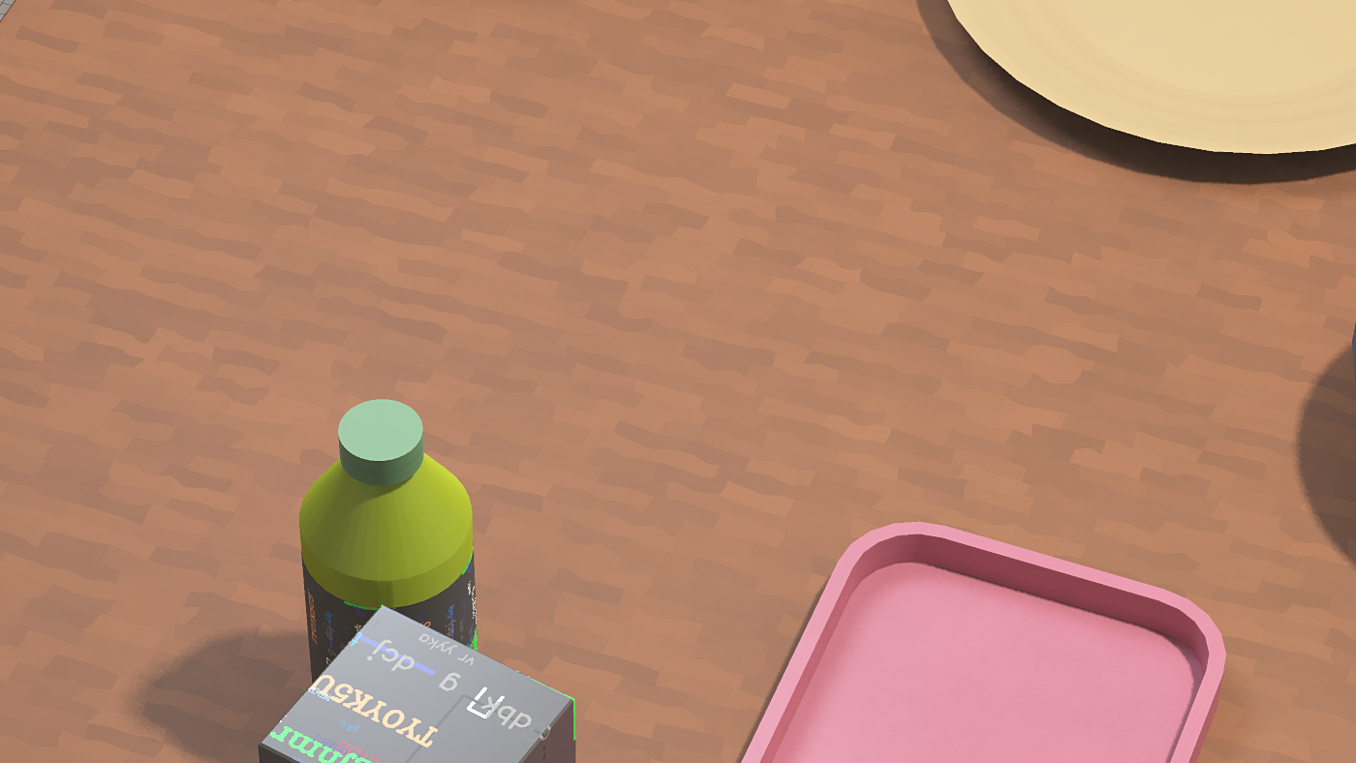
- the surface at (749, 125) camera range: 6.1 feet
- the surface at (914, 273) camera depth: 5.9 feet
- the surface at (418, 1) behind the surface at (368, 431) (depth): 1.3 feet
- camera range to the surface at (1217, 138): 6.0 feet
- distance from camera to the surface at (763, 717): 5.3 feet
